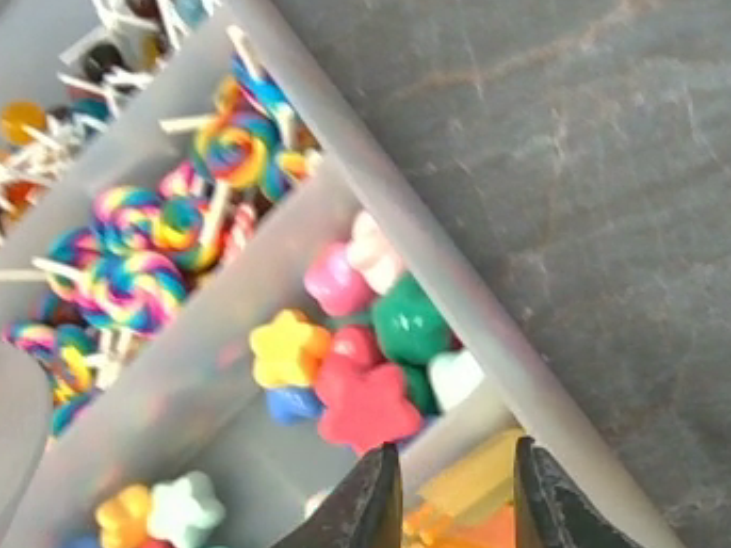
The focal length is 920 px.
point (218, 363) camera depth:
0.27 meters
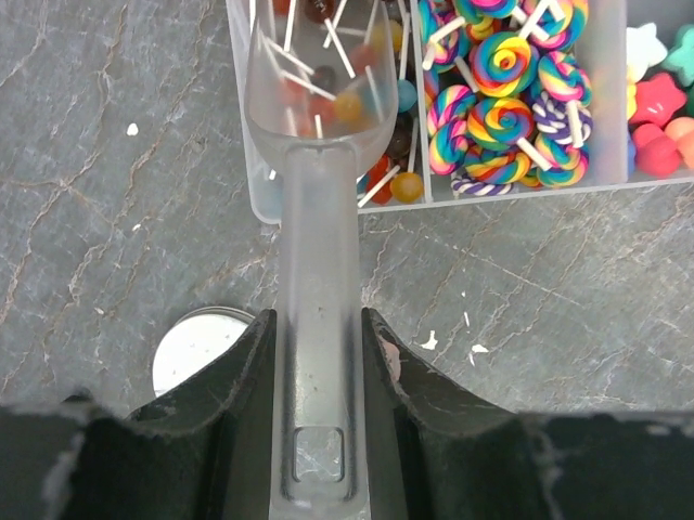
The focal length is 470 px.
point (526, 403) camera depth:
0.25 meters
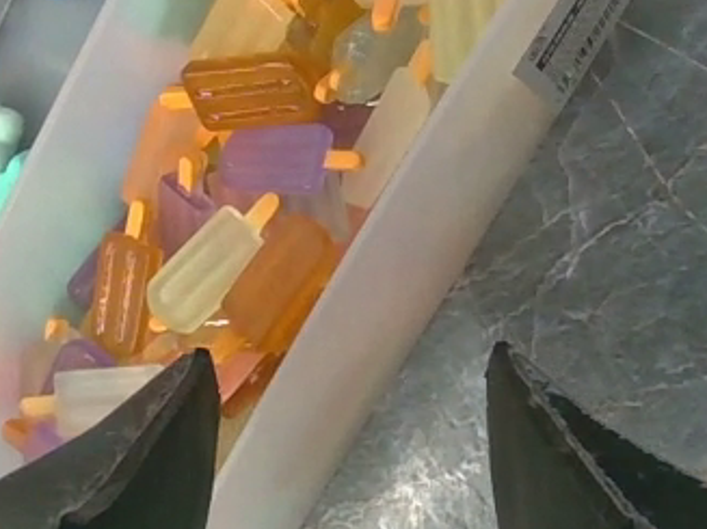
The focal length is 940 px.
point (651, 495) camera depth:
0.09 meters
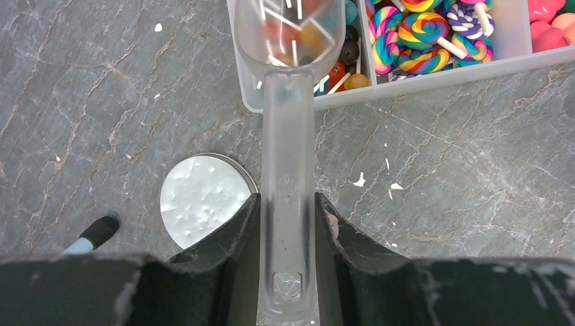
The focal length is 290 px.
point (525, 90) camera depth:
0.18 meters
